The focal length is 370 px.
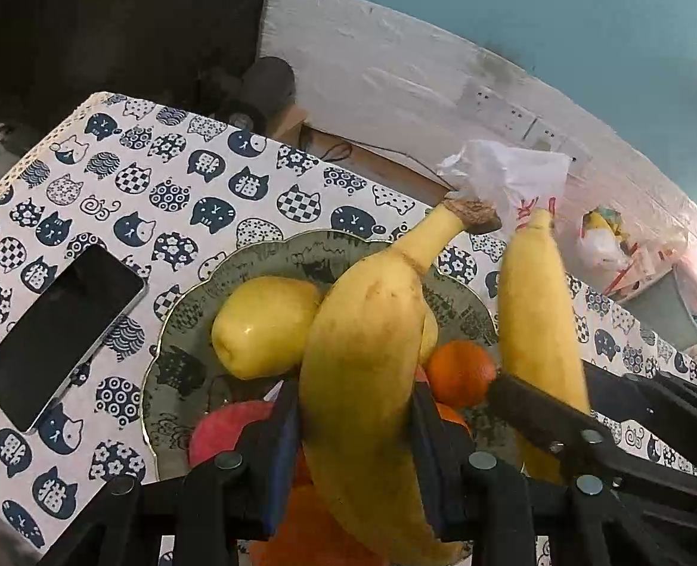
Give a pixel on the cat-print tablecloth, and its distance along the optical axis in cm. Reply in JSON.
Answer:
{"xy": [146, 181], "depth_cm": 30.6}

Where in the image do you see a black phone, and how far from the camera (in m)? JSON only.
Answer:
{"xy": [62, 336], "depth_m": 0.213}

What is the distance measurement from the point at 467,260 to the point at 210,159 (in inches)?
10.43

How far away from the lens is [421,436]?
88 millimetres

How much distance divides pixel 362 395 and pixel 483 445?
19.2 centimetres

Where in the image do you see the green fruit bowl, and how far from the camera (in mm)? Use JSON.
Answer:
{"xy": [188, 306], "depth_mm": 221}

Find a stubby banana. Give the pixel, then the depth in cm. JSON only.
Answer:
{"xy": [366, 372], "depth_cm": 9.7}

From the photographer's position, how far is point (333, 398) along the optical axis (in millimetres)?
100

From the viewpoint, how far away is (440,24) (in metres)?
0.599

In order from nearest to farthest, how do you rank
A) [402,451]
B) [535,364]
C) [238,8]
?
[402,451] → [535,364] → [238,8]

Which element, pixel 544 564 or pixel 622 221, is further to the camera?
pixel 622 221

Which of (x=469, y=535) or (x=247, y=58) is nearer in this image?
(x=469, y=535)

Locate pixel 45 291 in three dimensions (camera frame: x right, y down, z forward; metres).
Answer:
(-0.248, 0.004, 0.224)

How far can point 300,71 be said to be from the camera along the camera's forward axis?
2.582 feet

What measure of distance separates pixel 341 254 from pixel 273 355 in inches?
3.69

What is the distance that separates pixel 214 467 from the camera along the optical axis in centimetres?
7.2

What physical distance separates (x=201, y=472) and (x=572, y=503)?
0.083 metres

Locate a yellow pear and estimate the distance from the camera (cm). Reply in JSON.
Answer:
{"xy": [265, 333], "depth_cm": 21.1}

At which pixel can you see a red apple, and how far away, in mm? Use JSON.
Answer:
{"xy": [220, 431], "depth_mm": 163}

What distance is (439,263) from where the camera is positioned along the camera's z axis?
0.319m

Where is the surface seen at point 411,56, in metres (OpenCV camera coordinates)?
(0.135, -0.493, 0.678)

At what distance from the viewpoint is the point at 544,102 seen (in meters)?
0.639

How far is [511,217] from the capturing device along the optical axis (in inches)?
27.10
